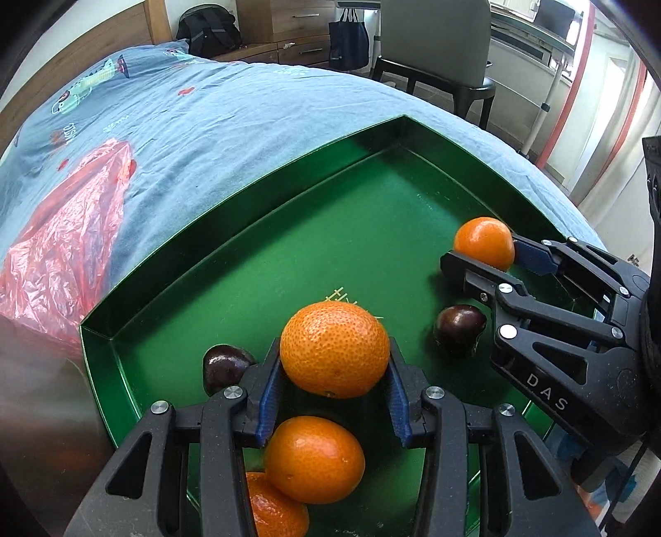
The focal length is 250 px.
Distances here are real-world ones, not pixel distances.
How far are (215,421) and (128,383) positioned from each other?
11.5 centimetres

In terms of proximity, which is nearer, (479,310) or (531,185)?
(479,310)

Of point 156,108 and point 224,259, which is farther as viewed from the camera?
point 156,108

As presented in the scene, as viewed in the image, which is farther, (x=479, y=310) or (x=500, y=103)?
(x=500, y=103)

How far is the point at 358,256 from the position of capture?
152 mm

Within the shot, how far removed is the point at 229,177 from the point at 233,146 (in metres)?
0.05

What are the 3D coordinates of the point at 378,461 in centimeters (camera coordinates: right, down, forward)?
(2.3, 9.1, 10.2)

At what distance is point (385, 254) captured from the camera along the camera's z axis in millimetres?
153

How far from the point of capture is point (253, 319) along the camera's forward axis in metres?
0.14

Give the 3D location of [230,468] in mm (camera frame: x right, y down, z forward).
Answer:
(-24, 45, 44)

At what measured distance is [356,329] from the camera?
9.0 centimetres

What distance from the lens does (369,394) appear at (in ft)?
0.39

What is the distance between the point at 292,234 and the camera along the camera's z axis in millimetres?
160

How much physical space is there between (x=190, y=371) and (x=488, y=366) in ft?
0.56

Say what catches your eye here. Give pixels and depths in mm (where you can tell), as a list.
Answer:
- pebbly mandarin (335, 349): 85 mm
- red plastic bag (66, 248)
- green tray (124, 343): 127 mm

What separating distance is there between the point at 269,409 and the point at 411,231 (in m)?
0.14

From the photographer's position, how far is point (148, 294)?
13.4 cm

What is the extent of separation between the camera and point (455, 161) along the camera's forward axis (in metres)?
0.17
